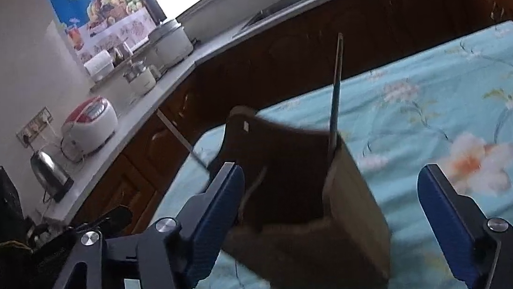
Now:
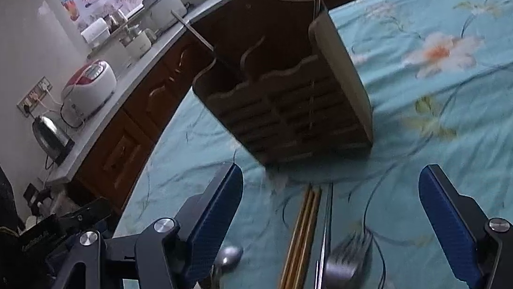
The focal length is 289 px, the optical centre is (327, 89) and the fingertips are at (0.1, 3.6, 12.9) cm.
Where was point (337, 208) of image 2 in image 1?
out of view
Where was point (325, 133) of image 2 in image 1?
[336, 265]
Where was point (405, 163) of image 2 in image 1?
out of view
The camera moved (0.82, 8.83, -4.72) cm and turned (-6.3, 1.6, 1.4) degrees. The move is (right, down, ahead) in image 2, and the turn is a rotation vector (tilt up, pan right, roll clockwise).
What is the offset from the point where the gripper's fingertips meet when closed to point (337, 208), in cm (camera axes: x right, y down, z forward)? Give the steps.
Same point in image 1: out of view, so can't triangulate
Depth ≈ 23.4 cm
Right of the camera ≈ 0.8 cm
Down from the camera ≈ 10.3 cm
From the fingertips = (right, down, depth) − fingertips = (0.8, 10.3, 23.4) − (0.1, 3.6, 12.9) = (0.7, 6.7, 10.5) cm
Between the fingers? no
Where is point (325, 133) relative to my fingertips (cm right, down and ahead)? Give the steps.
Same point in image 1: (336, 265)
Lens distortion: too large to triangulate
Depth ≈ 27.2 cm
Right of the camera = (x − centre x) × depth / focal length = (325 − 327) × 27.2 / 289 = -0.2 cm
Down from the camera = (y − centre y) × depth / focal length = (133 − 89) × 27.2 / 289 = 4.1 cm
From the fingertips = (right, down, depth) − fingertips = (-0.2, 4.1, 27.2) − (0.1, 3.6, 12.9) = (-0.3, 0.5, 14.3) cm
Between the fingers? no
